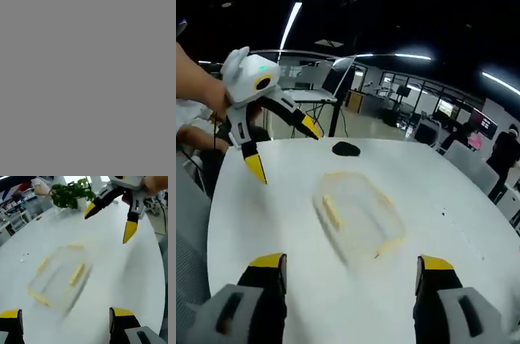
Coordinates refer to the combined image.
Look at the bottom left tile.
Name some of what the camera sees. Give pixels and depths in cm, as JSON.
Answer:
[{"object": "white tabletop", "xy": [118, 278], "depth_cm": 25.9}, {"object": "potted plant", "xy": [73, 193], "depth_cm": 60.9}, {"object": "container", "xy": [58, 278], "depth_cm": 29.6}]

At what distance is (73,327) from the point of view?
18.5 centimetres

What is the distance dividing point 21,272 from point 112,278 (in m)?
0.35

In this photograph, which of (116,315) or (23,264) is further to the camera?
(23,264)

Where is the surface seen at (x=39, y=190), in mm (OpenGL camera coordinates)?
(-671, 1182, -1185)

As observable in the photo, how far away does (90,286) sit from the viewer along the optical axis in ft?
0.85

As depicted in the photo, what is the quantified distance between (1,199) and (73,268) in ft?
18.27

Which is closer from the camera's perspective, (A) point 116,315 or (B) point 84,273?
(A) point 116,315

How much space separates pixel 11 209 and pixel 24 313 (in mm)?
5247

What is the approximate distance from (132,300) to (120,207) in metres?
0.71

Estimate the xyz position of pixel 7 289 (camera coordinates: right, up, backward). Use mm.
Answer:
(-311, -121, -294)

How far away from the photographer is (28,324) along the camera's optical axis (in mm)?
193

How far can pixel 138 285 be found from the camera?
9.04 inches

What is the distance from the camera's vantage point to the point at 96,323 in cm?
18.6

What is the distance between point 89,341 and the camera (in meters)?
0.16

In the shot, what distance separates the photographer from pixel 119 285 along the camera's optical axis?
24.3 centimetres

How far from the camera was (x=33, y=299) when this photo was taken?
251 millimetres

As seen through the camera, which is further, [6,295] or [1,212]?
[1,212]
